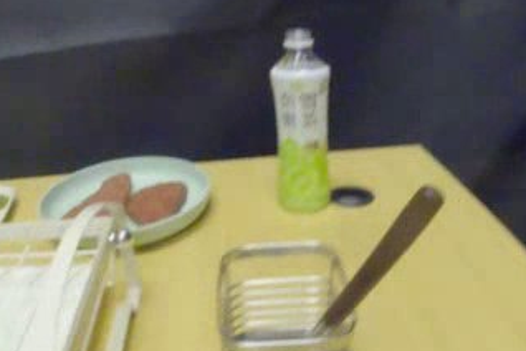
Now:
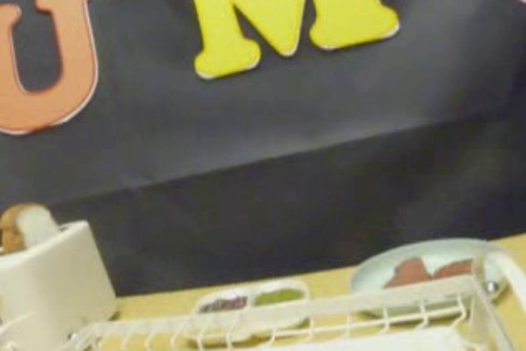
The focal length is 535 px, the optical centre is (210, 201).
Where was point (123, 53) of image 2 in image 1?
out of view
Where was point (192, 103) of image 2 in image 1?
out of view
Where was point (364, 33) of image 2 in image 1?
out of view
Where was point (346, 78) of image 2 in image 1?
out of view
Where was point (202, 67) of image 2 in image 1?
out of view
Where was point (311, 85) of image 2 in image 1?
out of view
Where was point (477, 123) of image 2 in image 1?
[224, 37]
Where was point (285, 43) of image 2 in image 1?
out of view
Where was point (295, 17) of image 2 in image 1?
out of view
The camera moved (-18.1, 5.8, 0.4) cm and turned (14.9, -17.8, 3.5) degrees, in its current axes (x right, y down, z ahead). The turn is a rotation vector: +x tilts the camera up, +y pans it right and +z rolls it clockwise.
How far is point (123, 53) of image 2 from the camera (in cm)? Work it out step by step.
In image 1: out of view, so can't triangulate
Depth by eye: about 92.0 cm
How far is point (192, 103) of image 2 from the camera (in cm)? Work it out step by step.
In image 1: out of view, so can't triangulate
Depth by eye: about 91.2 cm
